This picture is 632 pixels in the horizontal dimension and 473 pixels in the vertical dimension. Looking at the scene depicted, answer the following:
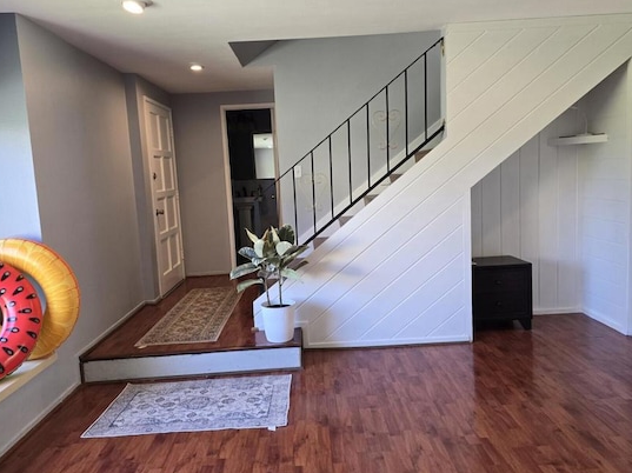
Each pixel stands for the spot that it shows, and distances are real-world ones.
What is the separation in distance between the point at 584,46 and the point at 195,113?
4233 mm

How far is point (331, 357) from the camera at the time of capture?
3.63 m

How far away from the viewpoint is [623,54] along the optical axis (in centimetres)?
350

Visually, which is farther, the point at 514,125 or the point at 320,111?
the point at 320,111

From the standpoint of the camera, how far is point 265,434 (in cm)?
258

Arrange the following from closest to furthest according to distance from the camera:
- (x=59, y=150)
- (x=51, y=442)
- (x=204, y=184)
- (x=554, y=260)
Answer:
(x=51, y=442), (x=59, y=150), (x=554, y=260), (x=204, y=184)

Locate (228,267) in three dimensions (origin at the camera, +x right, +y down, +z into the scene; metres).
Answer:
(-1.16, 0.41, 6.06)

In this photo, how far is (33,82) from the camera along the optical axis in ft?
9.35

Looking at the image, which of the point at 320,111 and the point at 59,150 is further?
the point at 320,111

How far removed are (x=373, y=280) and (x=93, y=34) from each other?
9.05 ft

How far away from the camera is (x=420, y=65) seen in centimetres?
444

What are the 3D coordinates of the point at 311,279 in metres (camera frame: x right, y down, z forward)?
(-0.04, 0.34, 3.70)

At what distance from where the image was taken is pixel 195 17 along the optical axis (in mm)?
2930

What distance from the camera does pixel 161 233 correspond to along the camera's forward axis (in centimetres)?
508

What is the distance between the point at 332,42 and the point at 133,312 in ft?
10.7

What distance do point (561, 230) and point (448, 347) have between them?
1.65 meters

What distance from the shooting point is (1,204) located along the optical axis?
281 centimetres

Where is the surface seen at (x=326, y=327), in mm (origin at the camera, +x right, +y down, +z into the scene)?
(84, 740, 3761)

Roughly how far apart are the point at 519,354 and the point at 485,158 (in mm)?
1513

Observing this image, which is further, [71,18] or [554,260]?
[554,260]

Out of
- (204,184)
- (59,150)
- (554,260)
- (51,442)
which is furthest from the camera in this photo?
(204,184)

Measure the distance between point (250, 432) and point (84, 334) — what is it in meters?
1.63

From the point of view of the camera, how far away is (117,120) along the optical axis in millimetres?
4230
